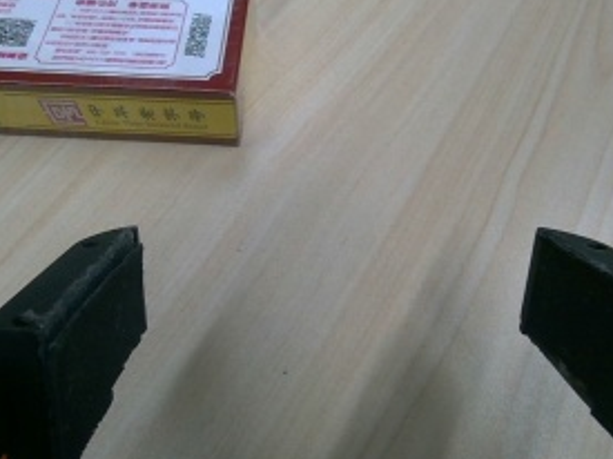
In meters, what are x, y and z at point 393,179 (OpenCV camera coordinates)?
(0.026, -0.015, 0.148)

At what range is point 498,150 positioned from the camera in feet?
0.507

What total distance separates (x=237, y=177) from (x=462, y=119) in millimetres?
76

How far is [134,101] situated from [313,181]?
5.6 cm

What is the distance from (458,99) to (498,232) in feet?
0.163

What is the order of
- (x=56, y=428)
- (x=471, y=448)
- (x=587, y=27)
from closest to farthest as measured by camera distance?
(x=56, y=428)
(x=471, y=448)
(x=587, y=27)

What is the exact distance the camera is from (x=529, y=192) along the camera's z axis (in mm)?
148

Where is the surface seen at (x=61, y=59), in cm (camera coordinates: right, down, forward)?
(-6.8, -4.7, 13.1)

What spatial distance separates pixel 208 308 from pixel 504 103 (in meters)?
0.117

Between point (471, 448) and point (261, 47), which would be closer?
point (471, 448)

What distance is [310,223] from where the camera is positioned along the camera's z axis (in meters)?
0.140

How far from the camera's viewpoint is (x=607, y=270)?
0.249 feet

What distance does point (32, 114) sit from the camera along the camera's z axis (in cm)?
13.8

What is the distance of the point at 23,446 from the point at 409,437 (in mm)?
84

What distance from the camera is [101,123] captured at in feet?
0.461

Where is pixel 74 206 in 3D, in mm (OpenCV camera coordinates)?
(-68, -7, 139)

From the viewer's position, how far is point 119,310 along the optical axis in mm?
80

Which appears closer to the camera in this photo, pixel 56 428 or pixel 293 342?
pixel 56 428

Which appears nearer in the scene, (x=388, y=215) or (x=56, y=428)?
(x=56, y=428)

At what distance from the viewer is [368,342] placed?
12.6 centimetres

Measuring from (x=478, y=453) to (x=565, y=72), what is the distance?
0.430ft

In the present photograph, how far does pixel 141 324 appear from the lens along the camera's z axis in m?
0.090

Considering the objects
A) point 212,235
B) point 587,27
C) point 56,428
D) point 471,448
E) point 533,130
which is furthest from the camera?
point 587,27
